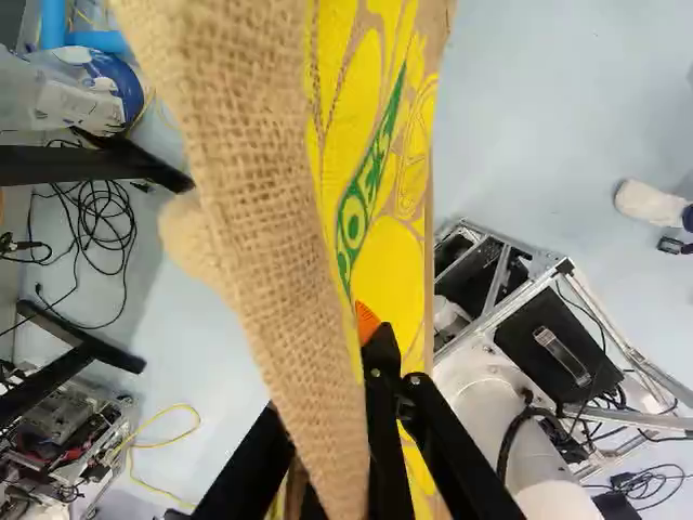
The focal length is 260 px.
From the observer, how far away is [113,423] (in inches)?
43.44

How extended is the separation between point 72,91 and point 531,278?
1150mm

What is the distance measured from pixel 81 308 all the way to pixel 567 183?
2002 mm

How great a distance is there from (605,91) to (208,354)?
1798mm

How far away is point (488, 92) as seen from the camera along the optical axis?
816 mm

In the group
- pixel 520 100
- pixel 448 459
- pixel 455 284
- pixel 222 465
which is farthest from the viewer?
pixel 222 465

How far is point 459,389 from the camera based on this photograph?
0.486 metres

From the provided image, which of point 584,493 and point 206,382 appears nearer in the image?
point 584,493

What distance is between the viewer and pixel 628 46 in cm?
75.8

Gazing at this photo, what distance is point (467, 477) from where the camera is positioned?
85mm

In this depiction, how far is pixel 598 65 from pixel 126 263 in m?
1.815

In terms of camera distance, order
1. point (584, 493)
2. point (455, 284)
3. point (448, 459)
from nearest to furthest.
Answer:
1. point (448, 459)
2. point (584, 493)
3. point (455, 284)

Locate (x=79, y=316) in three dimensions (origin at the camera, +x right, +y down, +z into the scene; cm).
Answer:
(-121.3, 20.1, 110.6)

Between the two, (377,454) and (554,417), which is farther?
(554,417)

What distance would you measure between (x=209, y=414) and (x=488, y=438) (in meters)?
1.369

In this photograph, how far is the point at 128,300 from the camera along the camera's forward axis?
1.078 meters

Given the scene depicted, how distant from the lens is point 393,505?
0.255ft

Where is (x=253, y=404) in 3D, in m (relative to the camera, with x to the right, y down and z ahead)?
(-0.497, 0.651, 1.255)

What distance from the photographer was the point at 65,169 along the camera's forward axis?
1.859ft

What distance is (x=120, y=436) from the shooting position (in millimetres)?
1208

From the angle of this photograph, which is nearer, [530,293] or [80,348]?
[530,293]

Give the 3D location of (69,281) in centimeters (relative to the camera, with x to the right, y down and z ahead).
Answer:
(-119.5, 4.2, 105.0)

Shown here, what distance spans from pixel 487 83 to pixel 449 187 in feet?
1.079
